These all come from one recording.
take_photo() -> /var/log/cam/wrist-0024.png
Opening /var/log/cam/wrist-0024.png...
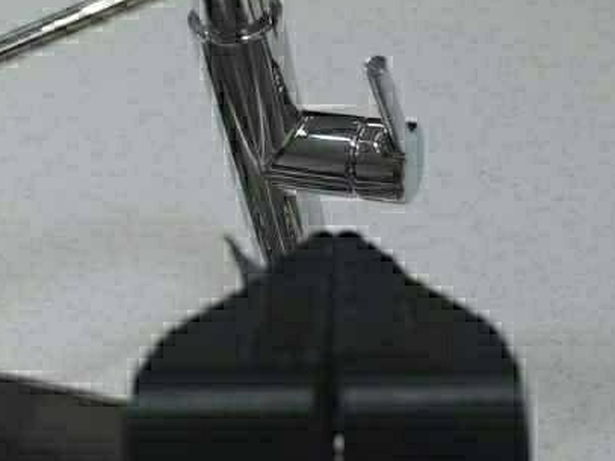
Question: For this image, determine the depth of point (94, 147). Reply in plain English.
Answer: Estimated at 76 centimetres.

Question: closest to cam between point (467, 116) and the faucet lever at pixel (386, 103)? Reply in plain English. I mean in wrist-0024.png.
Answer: The faucet lever at pixel (386, 103) is nearer the lens.

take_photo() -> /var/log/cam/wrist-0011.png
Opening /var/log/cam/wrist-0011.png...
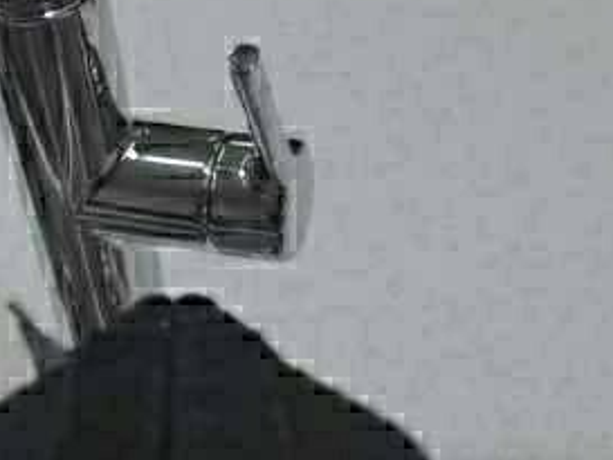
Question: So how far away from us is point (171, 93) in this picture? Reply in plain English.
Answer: 75 centimetres from the camera.

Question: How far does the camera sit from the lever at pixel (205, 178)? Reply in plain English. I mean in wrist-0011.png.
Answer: That's 42 centimetres.

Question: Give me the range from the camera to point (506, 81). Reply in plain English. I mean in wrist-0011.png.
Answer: Around 74 centimetres.

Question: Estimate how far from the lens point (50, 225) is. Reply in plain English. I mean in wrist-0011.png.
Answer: Roughly 43 centimetres from the viewpoint.

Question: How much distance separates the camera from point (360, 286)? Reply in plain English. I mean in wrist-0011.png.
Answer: Approximately 65 centimetres.

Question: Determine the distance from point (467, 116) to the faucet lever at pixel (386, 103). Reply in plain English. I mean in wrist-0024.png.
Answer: They're about 34 centimetres apart.

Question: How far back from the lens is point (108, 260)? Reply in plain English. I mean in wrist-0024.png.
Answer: Its depth is about 68 centimetres.

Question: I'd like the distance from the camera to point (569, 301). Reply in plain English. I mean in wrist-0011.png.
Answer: About 63 centimetres from the camera.

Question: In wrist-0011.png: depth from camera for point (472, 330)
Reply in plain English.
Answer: Depth: 63 centimetres.

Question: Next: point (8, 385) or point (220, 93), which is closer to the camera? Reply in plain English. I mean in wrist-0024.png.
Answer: Point (220, 93) is nearer.

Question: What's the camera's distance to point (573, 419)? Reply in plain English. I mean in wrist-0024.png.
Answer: Depth: 53 centimetres.

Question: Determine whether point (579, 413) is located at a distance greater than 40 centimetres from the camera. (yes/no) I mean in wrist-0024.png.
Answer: Yes.

